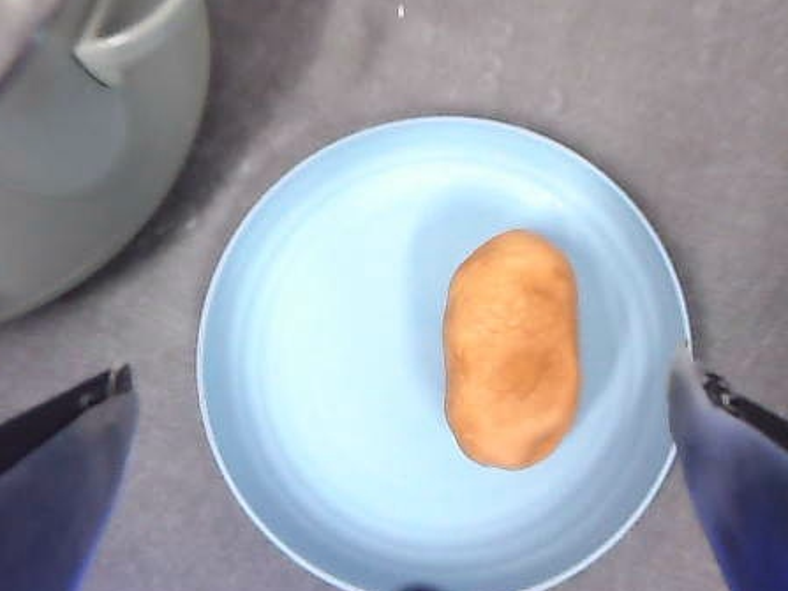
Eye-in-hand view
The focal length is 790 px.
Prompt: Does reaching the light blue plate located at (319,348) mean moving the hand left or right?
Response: Should be left.

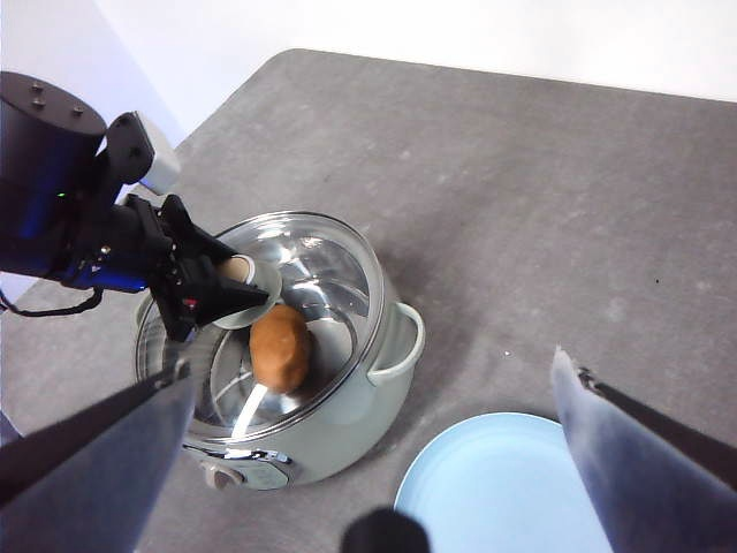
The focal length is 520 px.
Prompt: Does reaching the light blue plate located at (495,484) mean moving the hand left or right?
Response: Should be right.

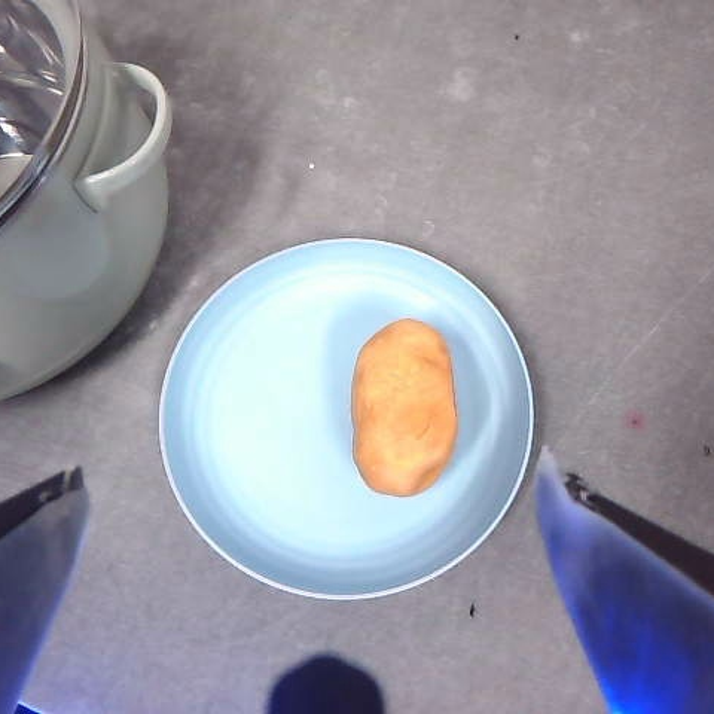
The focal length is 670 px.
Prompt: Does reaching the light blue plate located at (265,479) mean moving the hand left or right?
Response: Should be left.

